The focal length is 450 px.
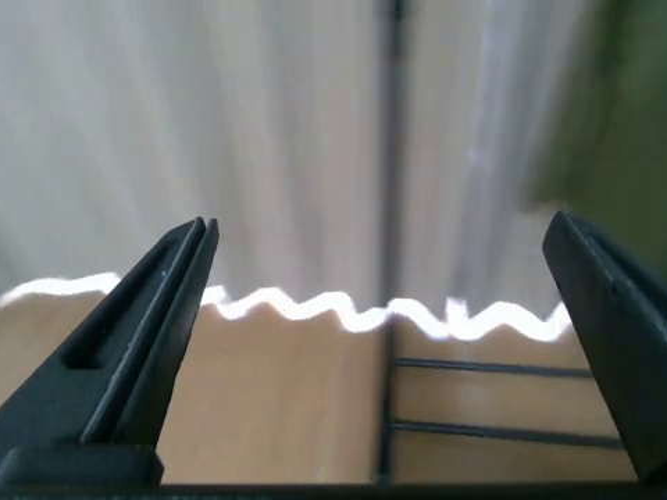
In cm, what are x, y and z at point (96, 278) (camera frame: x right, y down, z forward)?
(-71.0, 8.5, 137.8)

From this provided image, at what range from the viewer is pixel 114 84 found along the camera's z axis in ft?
2.992

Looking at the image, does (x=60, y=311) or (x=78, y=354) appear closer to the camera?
(x=78, y=354)

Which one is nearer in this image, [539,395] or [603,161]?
[603,161]

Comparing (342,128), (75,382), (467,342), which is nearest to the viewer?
(75,382)

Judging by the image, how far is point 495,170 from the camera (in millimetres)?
858

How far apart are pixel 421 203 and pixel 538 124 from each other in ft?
0.953

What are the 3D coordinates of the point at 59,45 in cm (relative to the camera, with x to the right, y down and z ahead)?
(-52.2, -39.1, 87.4)

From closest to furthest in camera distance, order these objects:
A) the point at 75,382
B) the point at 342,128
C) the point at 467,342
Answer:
the point at 75,382 < the point at 342,128 < the point at 467,342

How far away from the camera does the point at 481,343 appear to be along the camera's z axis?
1.112m

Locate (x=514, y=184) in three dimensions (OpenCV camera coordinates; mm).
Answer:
(360, -132, 893)

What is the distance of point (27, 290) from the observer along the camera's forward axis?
4.750 ft

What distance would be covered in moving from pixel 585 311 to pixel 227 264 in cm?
115.9

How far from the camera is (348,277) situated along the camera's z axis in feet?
3.933

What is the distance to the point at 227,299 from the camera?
1312 millimetres

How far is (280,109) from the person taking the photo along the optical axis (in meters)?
0.855

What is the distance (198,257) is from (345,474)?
912 millimetres

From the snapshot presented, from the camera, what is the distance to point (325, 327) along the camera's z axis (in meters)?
1.203

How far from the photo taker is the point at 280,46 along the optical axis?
77.9 cm

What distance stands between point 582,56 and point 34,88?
103.5 cm

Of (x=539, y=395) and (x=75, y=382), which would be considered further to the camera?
(x=539, y=395)

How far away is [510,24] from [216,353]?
98.0 cm

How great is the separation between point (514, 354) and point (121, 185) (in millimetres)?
1024
